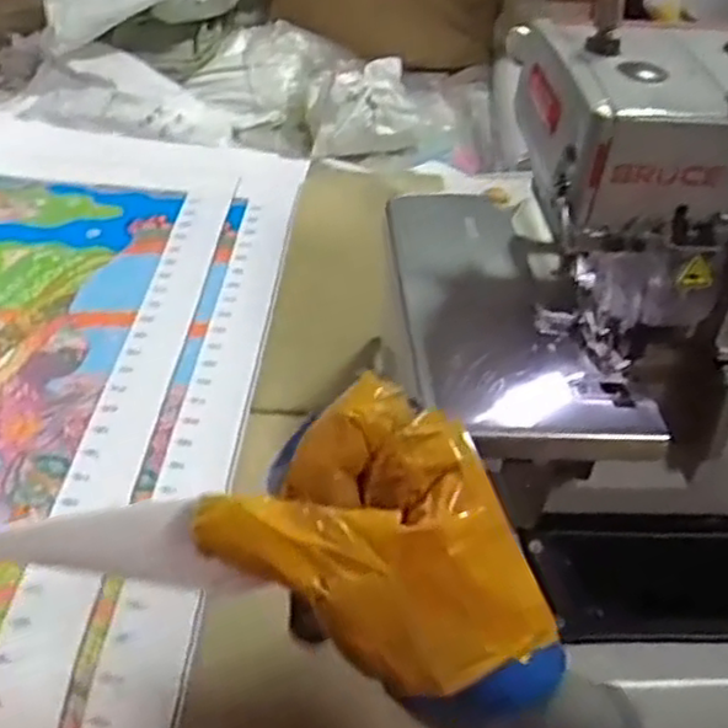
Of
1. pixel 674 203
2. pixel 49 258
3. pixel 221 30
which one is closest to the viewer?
pixel 674 203

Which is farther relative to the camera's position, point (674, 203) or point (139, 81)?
point (139, 81)

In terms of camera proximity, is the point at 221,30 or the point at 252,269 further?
the point at 221,30

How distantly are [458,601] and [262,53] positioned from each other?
2.79 m

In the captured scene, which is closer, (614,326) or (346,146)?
(614,326)

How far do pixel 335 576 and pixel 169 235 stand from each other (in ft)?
1.60

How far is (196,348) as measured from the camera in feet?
1.86

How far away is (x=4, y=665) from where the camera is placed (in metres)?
0.39

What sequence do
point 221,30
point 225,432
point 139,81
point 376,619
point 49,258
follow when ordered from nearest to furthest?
point 376,619
point 225,432
point 49,258
point 139,81
point 221,30

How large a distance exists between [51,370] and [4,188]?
24.8cm

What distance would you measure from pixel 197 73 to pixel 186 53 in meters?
0.07

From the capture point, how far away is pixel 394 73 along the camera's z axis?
2662mm

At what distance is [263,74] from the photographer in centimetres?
272.5

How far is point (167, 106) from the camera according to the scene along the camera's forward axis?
2.57 meters

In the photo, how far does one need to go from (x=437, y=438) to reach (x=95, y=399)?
0.33 meters

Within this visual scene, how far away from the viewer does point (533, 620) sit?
25.7 centimetres

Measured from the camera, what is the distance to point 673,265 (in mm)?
386

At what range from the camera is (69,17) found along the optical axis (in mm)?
2565

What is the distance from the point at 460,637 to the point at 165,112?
2.50 meters

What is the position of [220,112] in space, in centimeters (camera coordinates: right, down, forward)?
(-46.6, -81.7, 263.5)

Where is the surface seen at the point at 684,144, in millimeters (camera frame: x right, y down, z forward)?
(147, -102, 385)

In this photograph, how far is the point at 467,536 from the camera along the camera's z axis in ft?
0.79

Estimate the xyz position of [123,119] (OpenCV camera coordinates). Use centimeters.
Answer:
(-72.5, -73.5, 243.2)
